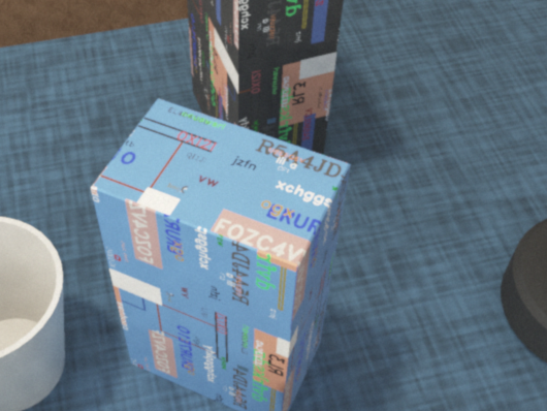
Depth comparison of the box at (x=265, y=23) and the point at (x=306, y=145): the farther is the point at (x=306, y=145).
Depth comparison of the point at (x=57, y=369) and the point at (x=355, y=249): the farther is the point at (x=355, y=249).
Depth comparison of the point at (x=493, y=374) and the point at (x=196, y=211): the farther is the point at (x=493, y=374).
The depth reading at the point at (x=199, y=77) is 55.9 cm.
